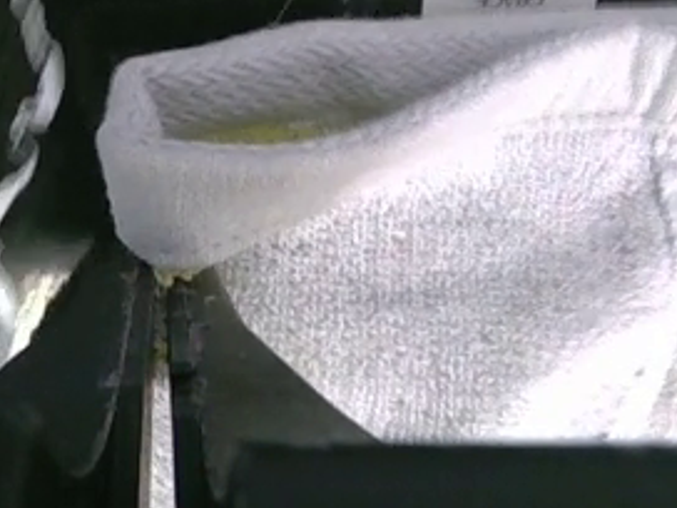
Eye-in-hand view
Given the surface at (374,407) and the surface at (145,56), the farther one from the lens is the surface at (145,56).
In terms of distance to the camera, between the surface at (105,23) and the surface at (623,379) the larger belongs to the surface at (623,379).
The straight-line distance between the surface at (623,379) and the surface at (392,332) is 4.9 centimeters.
